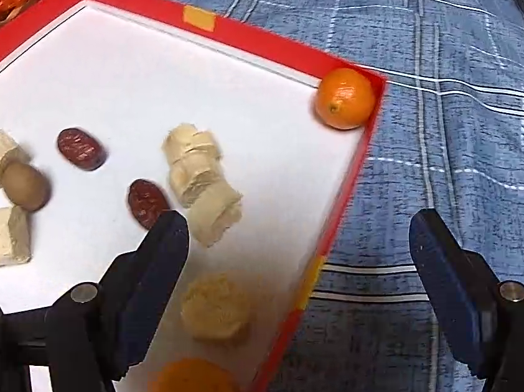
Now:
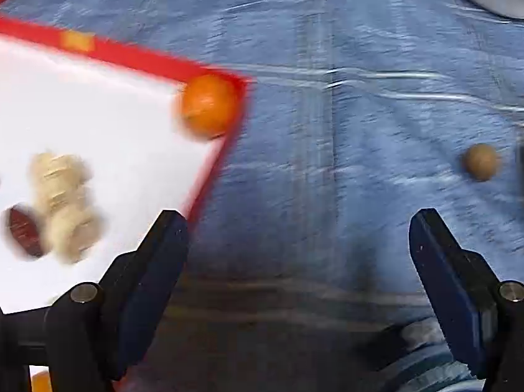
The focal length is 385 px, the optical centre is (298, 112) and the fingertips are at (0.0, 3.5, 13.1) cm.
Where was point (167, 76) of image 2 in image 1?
[299, 65]
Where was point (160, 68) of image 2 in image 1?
[292, 55]
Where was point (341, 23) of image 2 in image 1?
[449, 37]
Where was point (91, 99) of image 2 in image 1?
[214, 78]
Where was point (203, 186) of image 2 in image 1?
[346, 175]
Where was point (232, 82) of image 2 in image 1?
[369, 78]
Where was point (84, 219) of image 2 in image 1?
[235, 199]
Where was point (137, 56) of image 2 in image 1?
[266, 40]
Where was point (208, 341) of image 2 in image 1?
[348, 323]
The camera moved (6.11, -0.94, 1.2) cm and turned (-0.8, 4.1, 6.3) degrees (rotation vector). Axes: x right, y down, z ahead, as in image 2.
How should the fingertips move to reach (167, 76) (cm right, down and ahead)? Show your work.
In image 1: (299, 65)
Lens distortion: small
Corrected for the turn = (299, 65) rotated by (0.8, -4.1, -6.3) degrees = (266, 61)
Disparity in x = 266 - 167 = 99 px
Pixels from centre = 266 - 298 = -32 px
Depth = (focal length · move right - pixels from centre · move ahead) / disparity = (385 · 6.11 - (-32) · 1.2) / 99 = (2352.35 - (-38.4)) / 99 = 2390.75 / 99 = 24.1 cm
Right of the camera ≈ -8.5 cm
Down from the camera ≈ -2.3 cm
Offset = (right, down, depth) - fingertips = (-8.5, -2.3, 24.1) - (0.0, 3.5, 13.1) = (-8.5, -5.8, 11.0) cm
Between the fingers? no
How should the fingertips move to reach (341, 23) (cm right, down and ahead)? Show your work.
In image 1: (449, 37)
Lens distortion: too large to triangulate
Depth by eye ≈ 30.7 cm
Right of the camera = (x - centre x) · depth / focal length = (341 - 298) · 30.7 / 385 = 3.4 cm
Down from the camera = (y - centre y) · depth / focal length = (23 - 112) · 30.7 / 385 = -7.1 cm
Offset = (right, down, depth) - fingertips = (3.4, -7.1, 30.7) - (0.0, 3.5, 13.1) = (3.4, -10.6, 17.6) cm
Between the fingers? no
